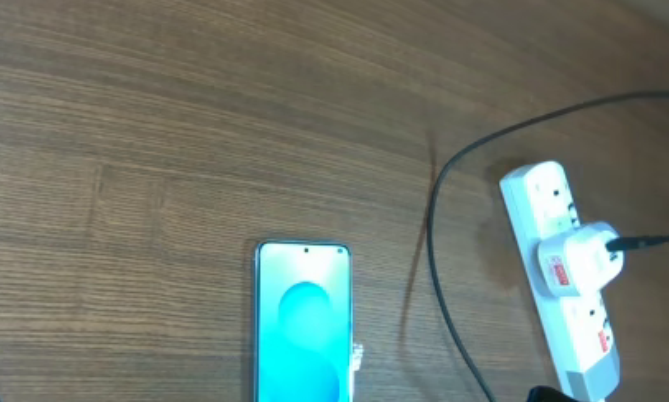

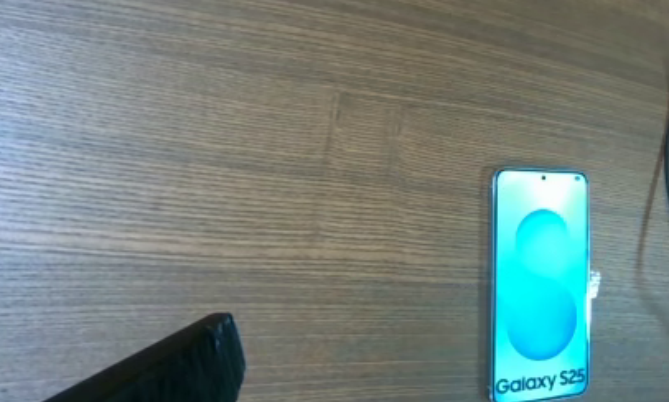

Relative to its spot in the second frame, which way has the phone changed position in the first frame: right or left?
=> Left
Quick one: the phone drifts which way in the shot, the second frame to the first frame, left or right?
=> Left
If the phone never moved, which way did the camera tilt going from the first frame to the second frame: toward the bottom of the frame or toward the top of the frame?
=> Toward the bottom of the frame
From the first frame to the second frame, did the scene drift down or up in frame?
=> Up
